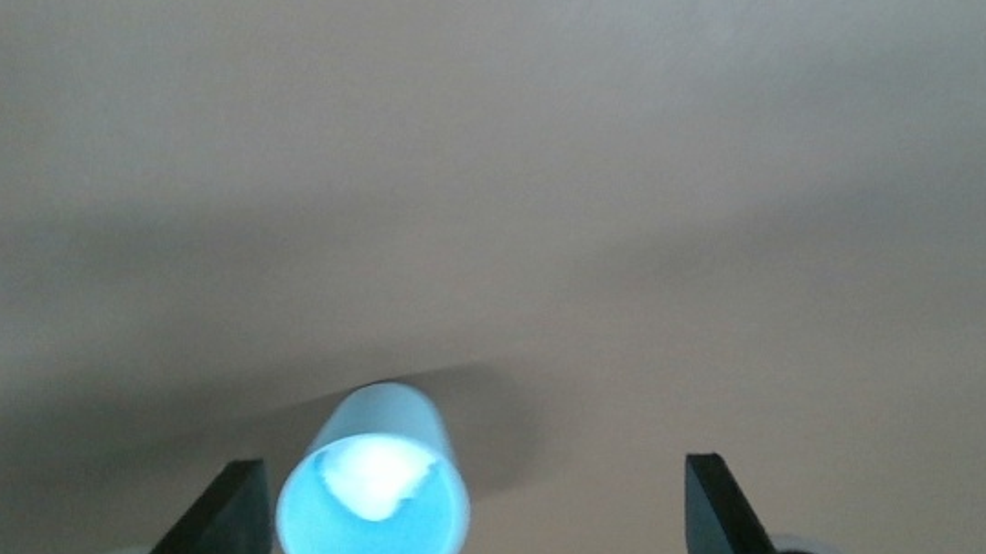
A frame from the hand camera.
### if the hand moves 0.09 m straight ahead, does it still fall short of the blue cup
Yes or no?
Yes.

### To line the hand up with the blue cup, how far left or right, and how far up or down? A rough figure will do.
About 0.06 m to the left and 0.11 m down.

